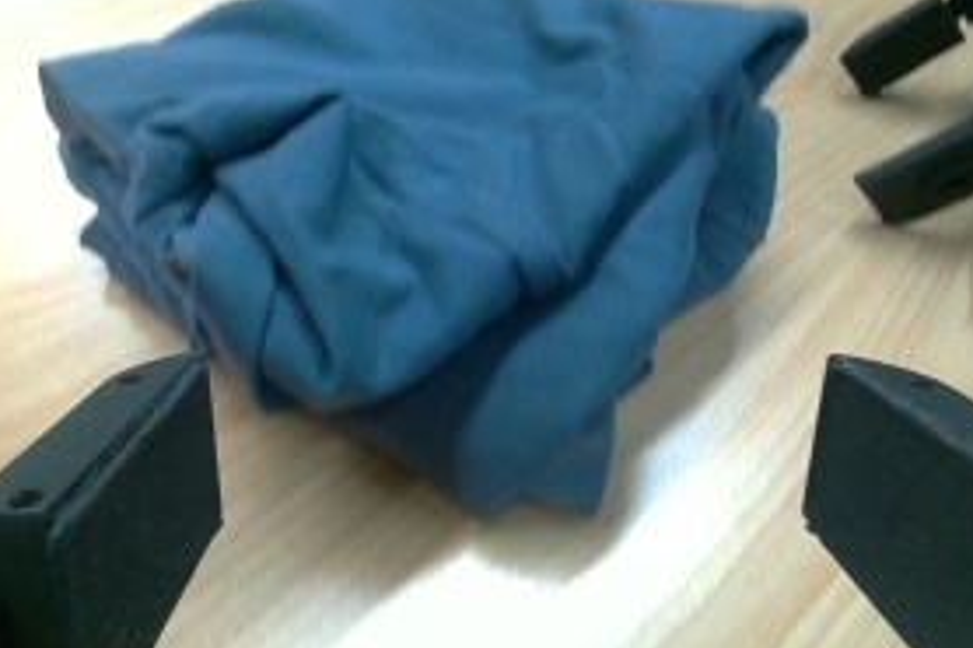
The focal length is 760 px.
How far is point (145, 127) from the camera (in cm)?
19.6
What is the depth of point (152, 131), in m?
0.195
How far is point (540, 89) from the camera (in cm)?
22.2
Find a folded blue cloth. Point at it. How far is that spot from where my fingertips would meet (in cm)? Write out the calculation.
Where the fingertips would meet: at (512, 397), depth: about 11.4 cm
Folded blue cloth: at (442, 190), depth: about 18.8 cm
Ahead = object depth - fingertip depth = 18.8 - 11.4 = 7.4 cm
Right of the fingertips: about -1.1 cm
Down from the fingertips: about -4.6 cm
Straight-line distance = sqrt(ahead^2 + right^2 + down^2) = sqrt(7.4^2 + (-1.1)^2 + (-4.6)^2) = 8.8 cm
